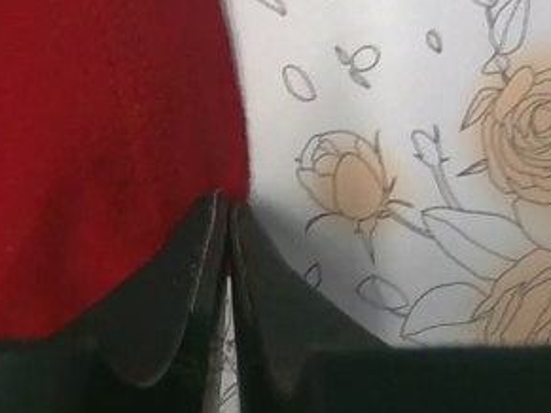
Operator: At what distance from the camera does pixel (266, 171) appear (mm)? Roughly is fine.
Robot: Roughly 151 mm
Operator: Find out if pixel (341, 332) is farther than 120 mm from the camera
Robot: No
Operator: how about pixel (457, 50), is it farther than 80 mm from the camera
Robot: Yes
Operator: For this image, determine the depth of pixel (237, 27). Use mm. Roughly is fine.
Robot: Roughly 147 mm
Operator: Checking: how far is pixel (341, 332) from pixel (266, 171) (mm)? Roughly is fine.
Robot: Roughly 70 mm
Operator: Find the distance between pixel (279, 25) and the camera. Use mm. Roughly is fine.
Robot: Roughly 146 mm
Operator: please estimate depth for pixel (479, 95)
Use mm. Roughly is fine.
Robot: Roughly 142 mm
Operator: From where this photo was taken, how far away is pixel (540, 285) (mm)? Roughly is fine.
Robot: Roughly 147 mm
